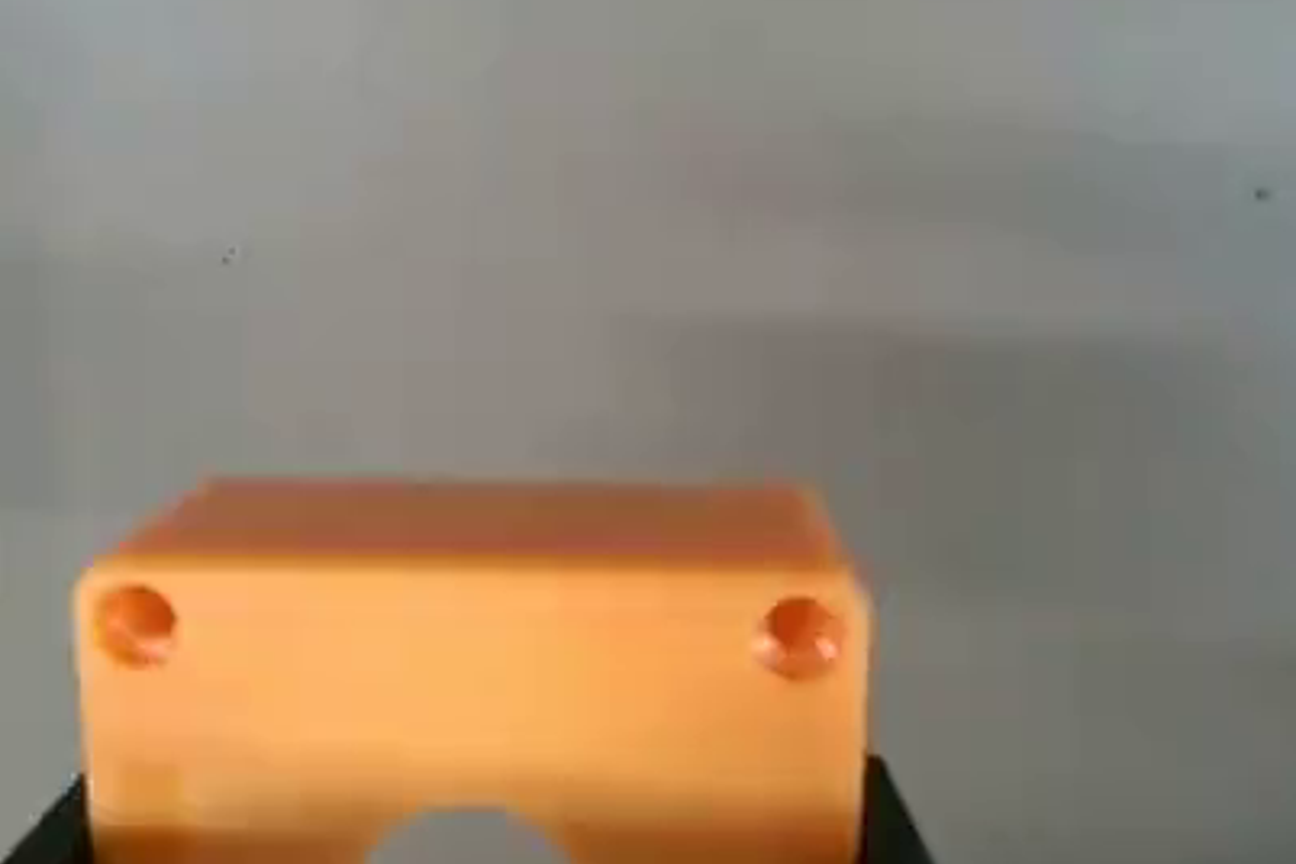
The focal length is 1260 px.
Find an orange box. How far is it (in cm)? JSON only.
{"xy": [317, 665], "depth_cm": 11.9}
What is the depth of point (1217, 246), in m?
0.359
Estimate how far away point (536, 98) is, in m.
0.356
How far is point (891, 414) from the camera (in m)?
0.374
